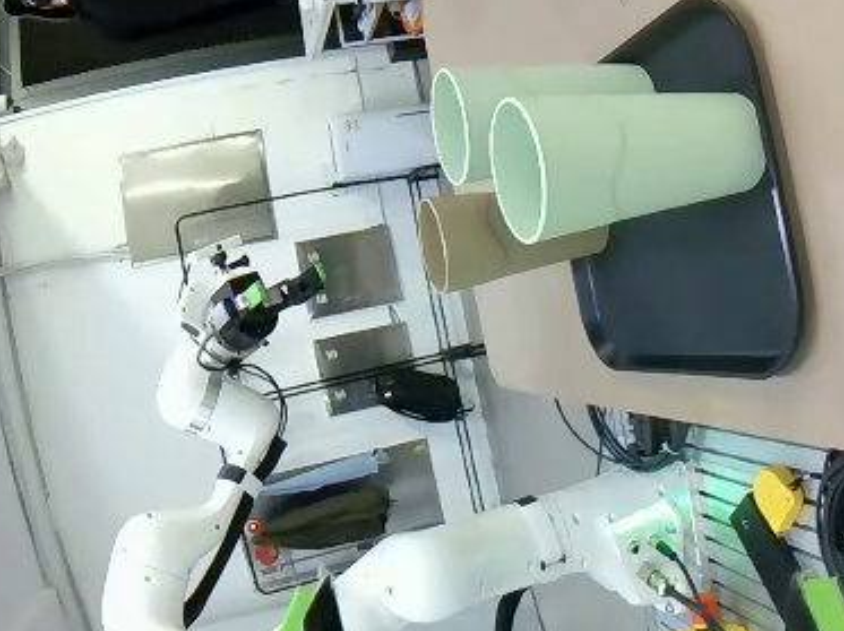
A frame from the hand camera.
The estimate for the length of the cup near <580, 163> is 6.6 inches.
Of the two, the tray and the cup near <580, 163>, the farther is the tray.
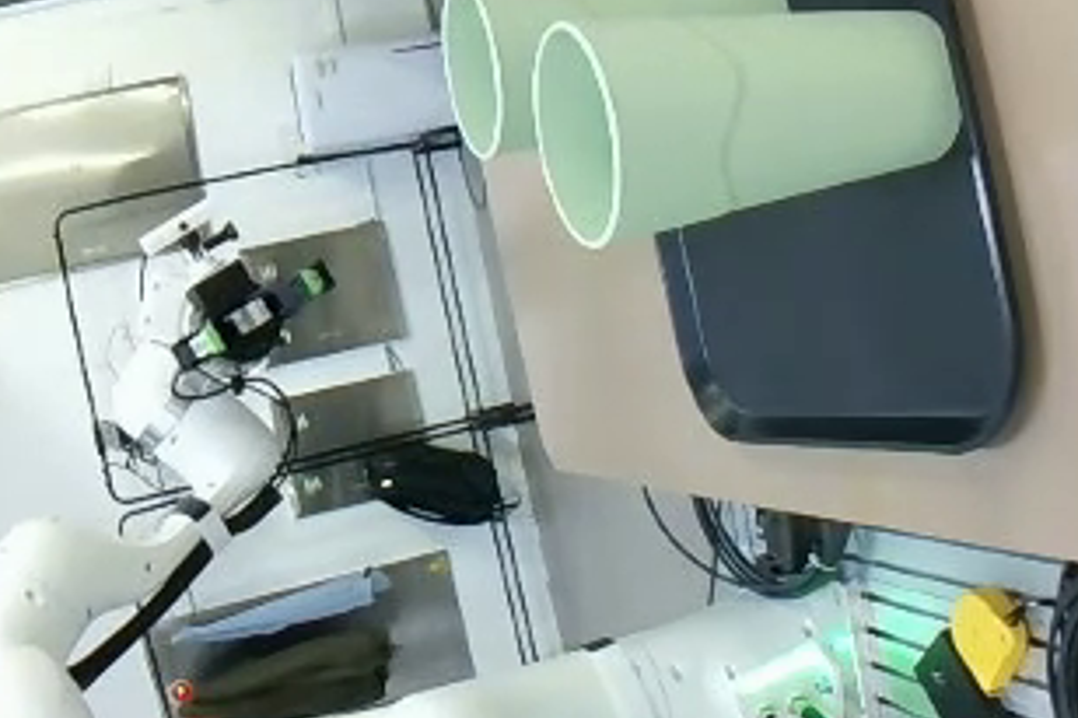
The estimate for the length of the mint green cup near <670, 117> is 6.6 inches.
